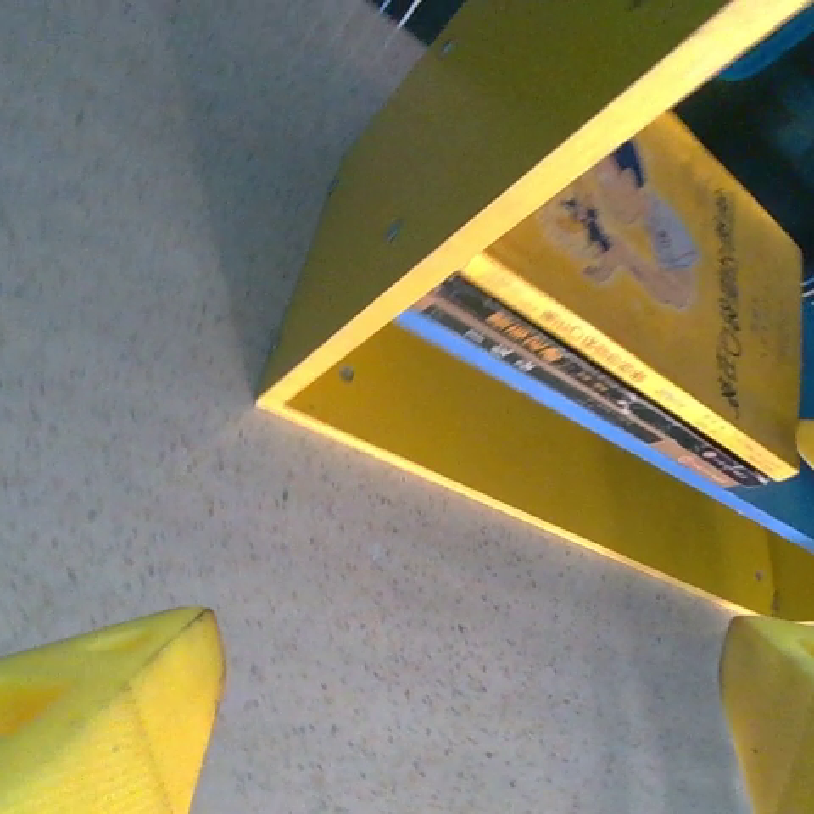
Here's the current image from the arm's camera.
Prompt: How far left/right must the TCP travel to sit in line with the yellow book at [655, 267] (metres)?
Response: 0.083 right

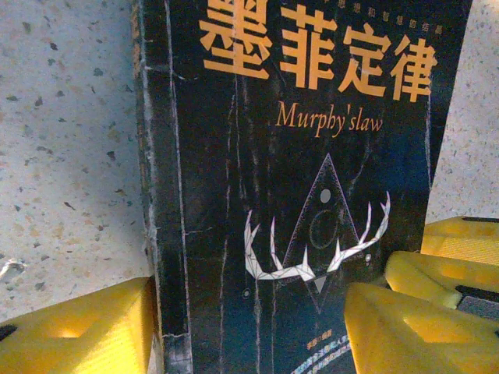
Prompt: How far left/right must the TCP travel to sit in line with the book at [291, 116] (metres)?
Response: 0.013 right

